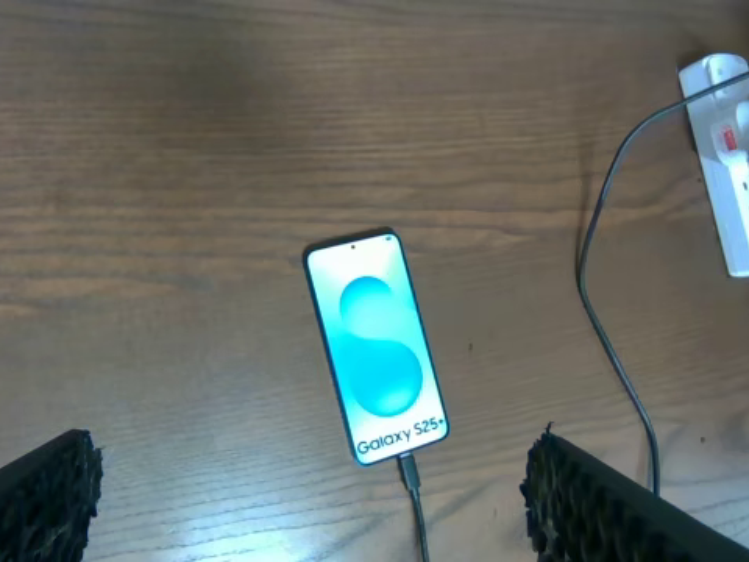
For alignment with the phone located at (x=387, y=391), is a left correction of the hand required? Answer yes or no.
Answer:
no
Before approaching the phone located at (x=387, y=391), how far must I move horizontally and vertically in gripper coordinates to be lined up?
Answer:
Move the gripper 2 in right and 6 in down.
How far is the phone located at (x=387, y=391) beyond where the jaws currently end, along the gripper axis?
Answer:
9 in or so.
